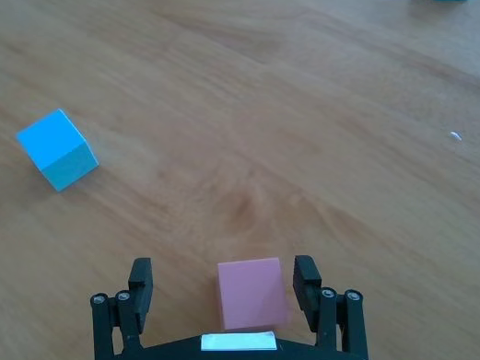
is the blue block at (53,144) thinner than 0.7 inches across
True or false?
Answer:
false
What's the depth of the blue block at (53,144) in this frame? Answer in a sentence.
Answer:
It's 8.0 inches away.
